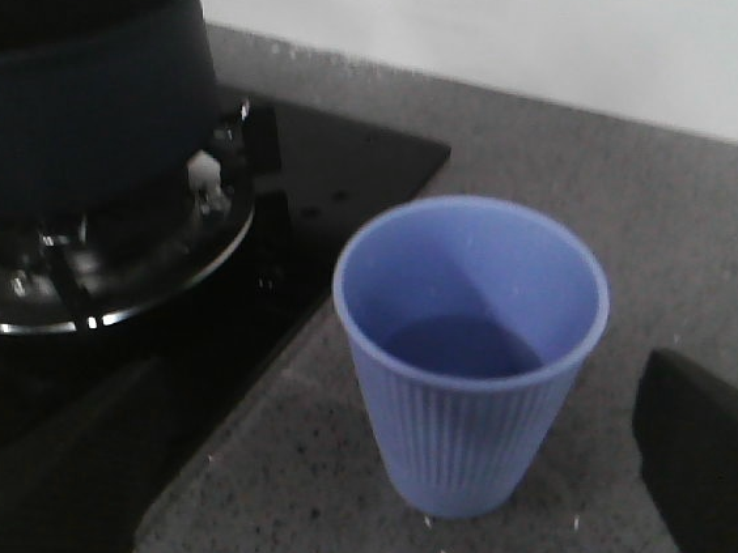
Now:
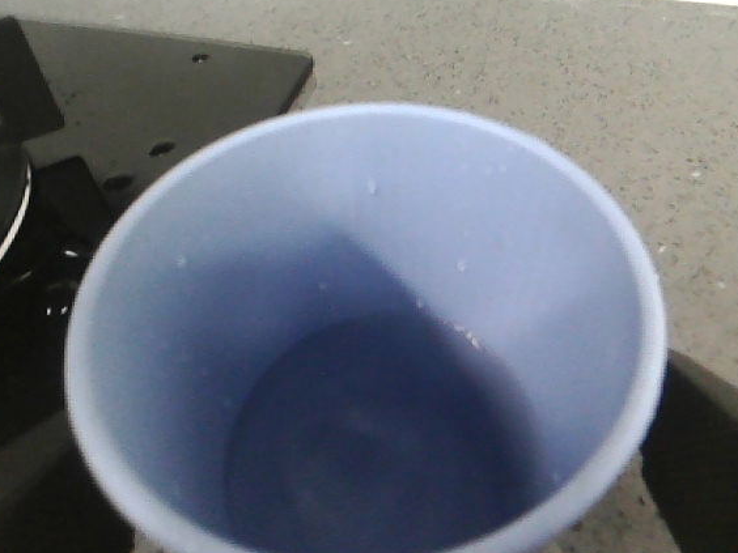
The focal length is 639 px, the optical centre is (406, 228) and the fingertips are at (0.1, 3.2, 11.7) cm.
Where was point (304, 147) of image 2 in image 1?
[440, 218]
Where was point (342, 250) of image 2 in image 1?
[449, 273]
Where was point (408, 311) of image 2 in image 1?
[481, 314]
